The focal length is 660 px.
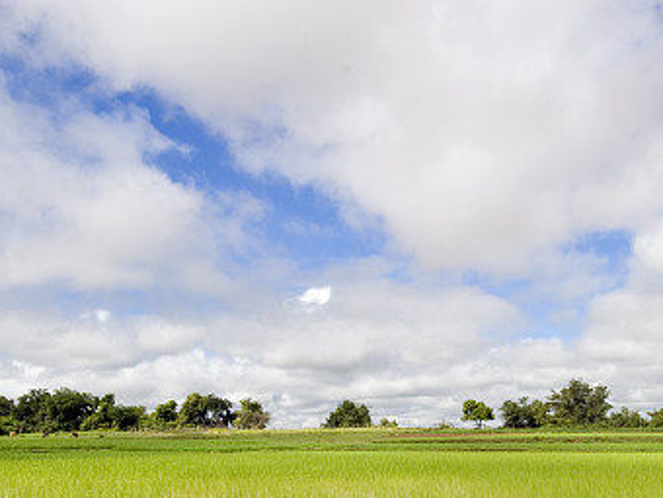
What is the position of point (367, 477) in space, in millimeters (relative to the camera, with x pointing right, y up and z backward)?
(803, -4961, -13633)

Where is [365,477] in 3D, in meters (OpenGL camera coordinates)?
(0.76, -4.96, -13.64)

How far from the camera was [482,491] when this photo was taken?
10.8 meters

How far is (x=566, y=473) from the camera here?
537 inches

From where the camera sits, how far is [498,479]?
42.6ft

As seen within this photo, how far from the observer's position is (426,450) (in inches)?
1198

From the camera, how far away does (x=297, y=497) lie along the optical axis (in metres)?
9.94

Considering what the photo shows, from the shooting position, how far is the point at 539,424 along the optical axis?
68.6 meters

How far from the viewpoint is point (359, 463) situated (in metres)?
18.2

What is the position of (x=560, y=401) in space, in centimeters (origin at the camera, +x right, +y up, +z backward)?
(2553, -1728, -7041)

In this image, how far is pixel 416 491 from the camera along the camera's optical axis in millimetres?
10685

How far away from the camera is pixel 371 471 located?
15.3 metres
